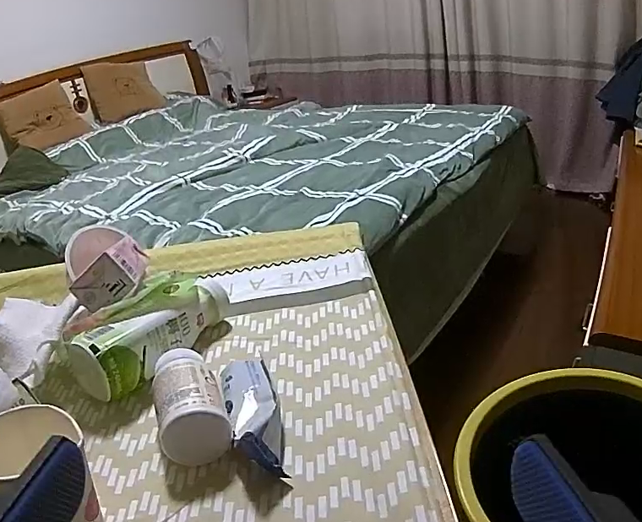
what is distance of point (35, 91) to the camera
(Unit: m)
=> about 2.27 metres
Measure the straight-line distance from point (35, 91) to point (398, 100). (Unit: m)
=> about 2.18 metres
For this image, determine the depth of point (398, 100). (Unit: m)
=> about 3.23 metres
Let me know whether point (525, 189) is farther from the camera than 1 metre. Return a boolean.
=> true
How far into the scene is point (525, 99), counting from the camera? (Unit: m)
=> about 2.76 metres
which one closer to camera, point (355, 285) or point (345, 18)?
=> point (355, 285)
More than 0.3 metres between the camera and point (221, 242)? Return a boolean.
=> true
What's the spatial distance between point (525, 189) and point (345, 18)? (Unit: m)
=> about 1.85 metres
